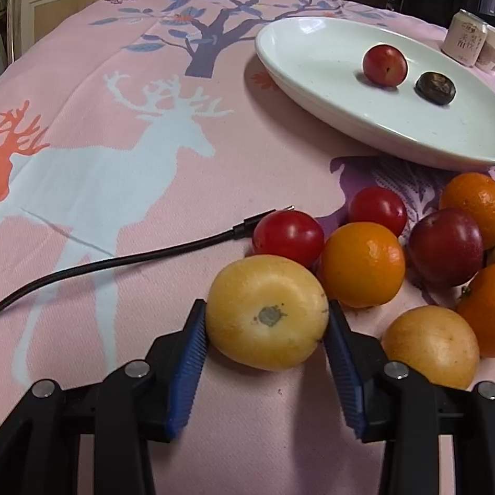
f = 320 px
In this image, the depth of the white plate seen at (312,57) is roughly 27.6 centimeters.
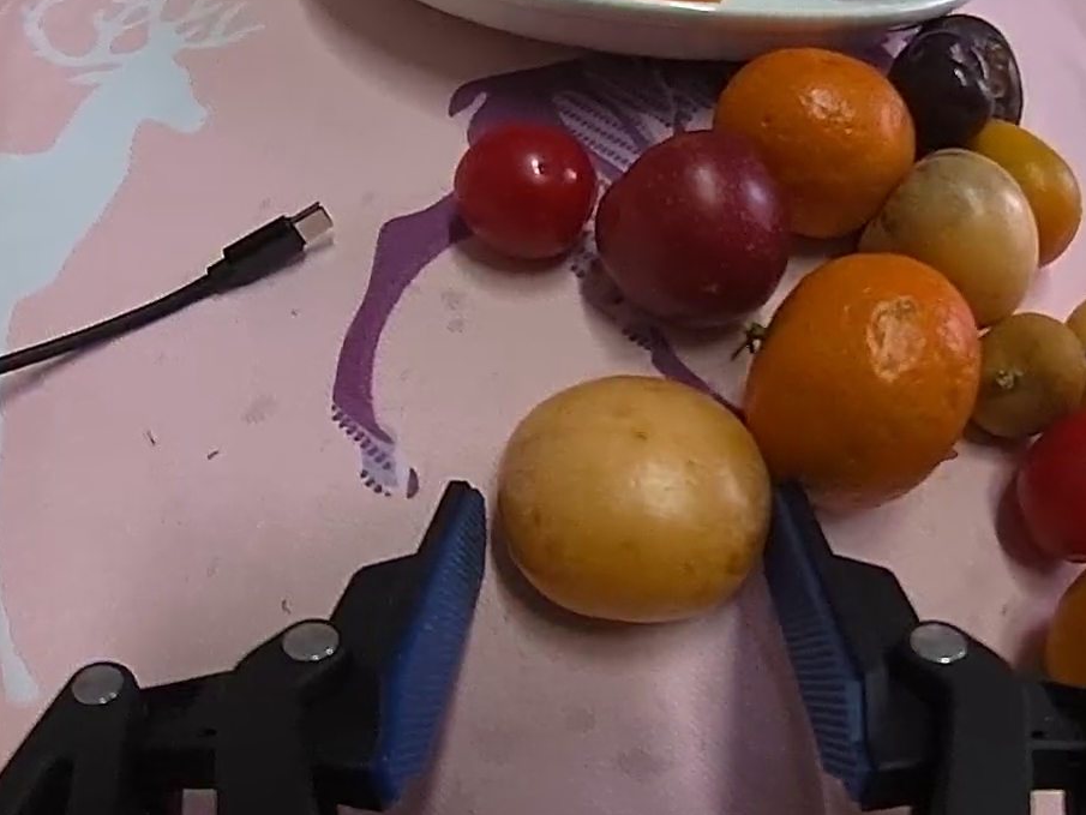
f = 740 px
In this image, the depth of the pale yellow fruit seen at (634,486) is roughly 10.4 centimeters.
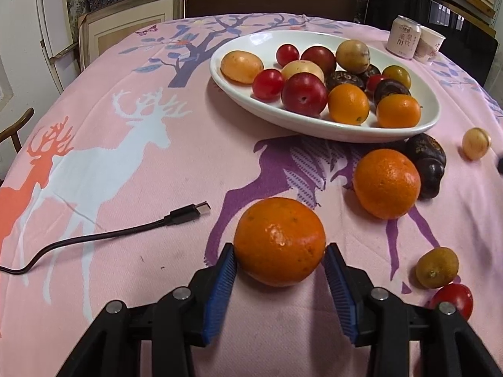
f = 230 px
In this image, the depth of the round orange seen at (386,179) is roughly 12.8 centimeters.
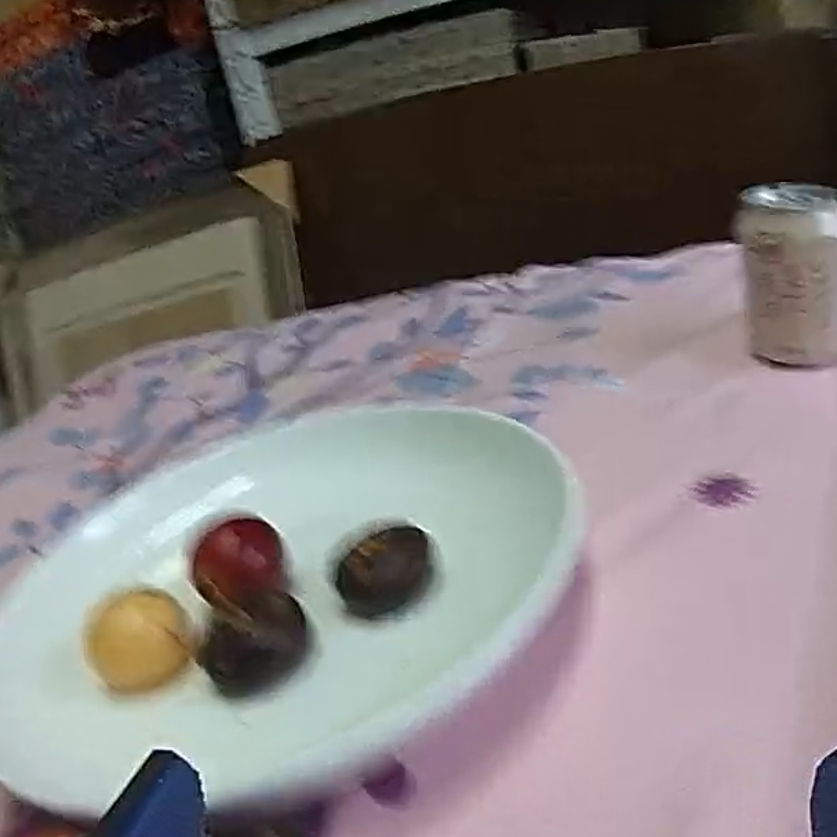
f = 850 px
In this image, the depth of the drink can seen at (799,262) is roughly 40.4 centimeters.
